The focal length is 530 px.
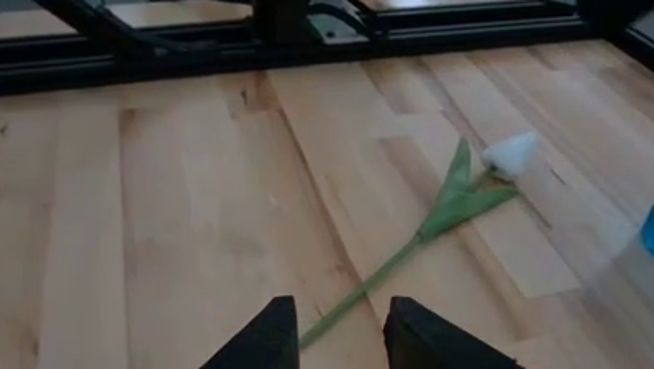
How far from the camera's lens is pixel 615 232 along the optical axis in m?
0.372

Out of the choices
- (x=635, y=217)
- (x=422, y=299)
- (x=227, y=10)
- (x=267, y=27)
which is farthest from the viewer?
(x=227, y=10)

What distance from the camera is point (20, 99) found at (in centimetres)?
44.6

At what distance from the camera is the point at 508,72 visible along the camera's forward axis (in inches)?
21.17

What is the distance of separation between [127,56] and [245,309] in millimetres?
283

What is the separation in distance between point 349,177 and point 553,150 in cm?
17.3

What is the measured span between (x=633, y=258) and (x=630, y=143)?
0.465 ft

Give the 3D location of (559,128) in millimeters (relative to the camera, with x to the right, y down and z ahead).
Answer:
(197, -47, 468)

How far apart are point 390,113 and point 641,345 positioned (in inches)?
10.05

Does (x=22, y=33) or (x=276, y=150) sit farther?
(x=22, y=33)

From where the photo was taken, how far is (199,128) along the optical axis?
430mm

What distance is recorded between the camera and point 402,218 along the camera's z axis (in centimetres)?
36.7

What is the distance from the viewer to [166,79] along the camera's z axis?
485mm

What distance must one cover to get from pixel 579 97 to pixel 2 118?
506 millimetres

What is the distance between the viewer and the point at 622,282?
33.6cm

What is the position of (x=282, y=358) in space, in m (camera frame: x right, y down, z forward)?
(-0.006, 0.025, 0.074)

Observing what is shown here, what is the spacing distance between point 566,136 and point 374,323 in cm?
26.3

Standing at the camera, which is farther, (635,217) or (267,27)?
(267,27)

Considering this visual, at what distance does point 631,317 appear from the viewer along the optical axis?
31.5cm

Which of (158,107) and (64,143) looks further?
(158,107)

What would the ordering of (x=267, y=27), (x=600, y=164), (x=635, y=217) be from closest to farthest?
(x=635, y=217), (x=600, y=164), (x=267, y=27)

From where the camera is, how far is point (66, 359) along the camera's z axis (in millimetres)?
264

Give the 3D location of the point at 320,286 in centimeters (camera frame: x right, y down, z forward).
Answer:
(-0.4, 6.1, 31.5)
